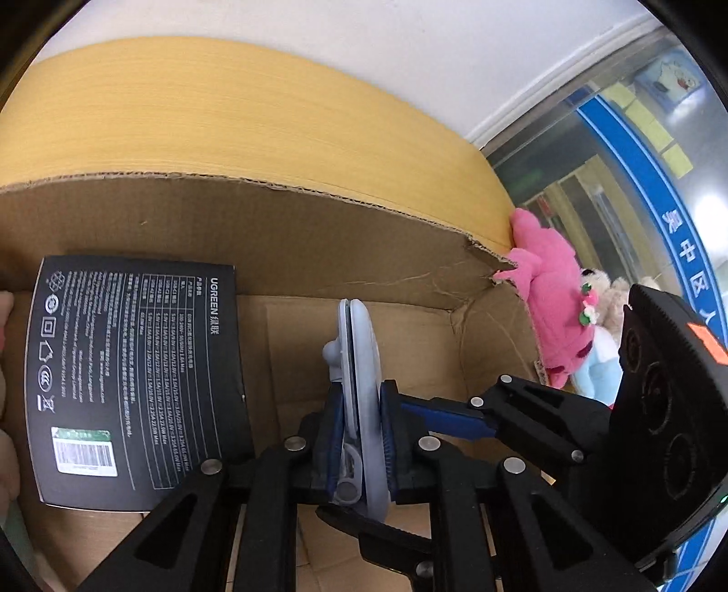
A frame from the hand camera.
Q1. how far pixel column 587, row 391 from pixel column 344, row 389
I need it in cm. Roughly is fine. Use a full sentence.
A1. Taking depth into account, pixel column 587, row 391 and pixel column 344, row 389 are 43 cm apart.

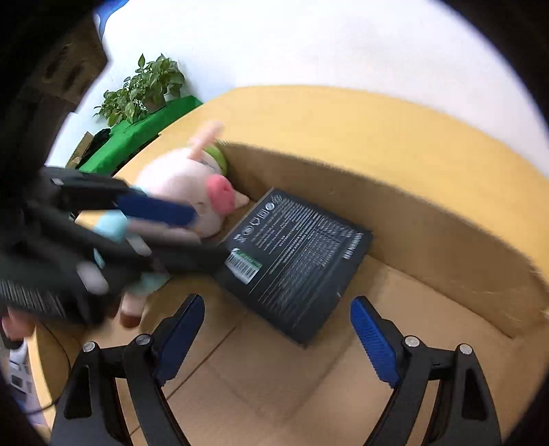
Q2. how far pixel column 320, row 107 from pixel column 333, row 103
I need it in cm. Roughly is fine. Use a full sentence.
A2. Taking depth into account, pixel column 320, row 107 and pixel column 333, row 103 are 4 cm apart.

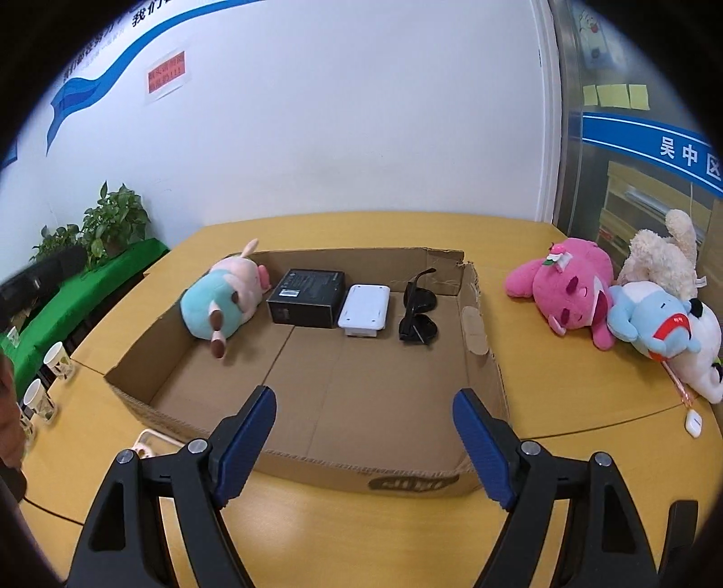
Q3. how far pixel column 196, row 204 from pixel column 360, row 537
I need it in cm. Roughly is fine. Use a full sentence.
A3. Taking depth into account, pixel column 196, row 204 and pixel column 360, row 537 are 123 cm apart.

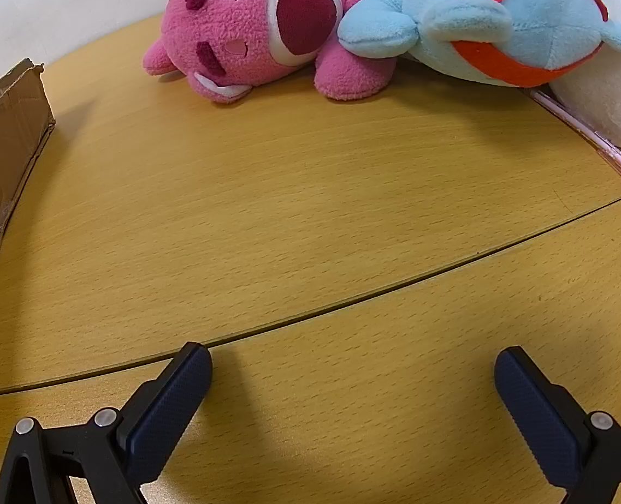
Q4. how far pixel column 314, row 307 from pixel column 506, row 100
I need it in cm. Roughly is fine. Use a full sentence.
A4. Taking depth into account, pixel column 314, row 307 and pixel column 506, row 100 are 20 cm apart.

